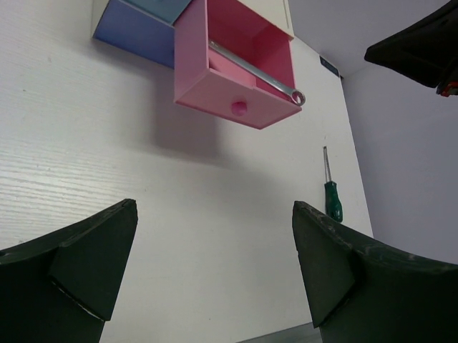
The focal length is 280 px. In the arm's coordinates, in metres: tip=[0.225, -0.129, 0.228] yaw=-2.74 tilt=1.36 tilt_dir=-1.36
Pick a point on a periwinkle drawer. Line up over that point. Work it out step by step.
Periwinkle drawer: pixel (132, 36)
Where the gripper would land: (86, 249)
Error right in the image ≈ -0.006 m (as if seen from straight overhead; perspective puts the point's pixel right of the landing spot)
Error up in the image ≈ 0.272 m
Image right, in the arm's axes = (cos(yaw), sin(yaw)) = (cos(-2.74), sin(-2.74)) = (-0.920, -0.391)
Image up, in the arm's axes = (-sin(yaw), cos(yaw)) = (0.391, -0.920)
Move = error right · image right + error up · image up = -0.006 · (-0.920, -0.391) + 0.272 · (0.391, -0.920) = (0.112, -0.248) m
New position = tip + move = (0.225, -0.129) + (0.112, -0.248) = (0.337, -0.377) m
Length of the move = √(0.112² + (-0.248)²) = 0.272 m
Lined up before moving (within 0.02 m)? 0.272 ≥ 0.02, so no
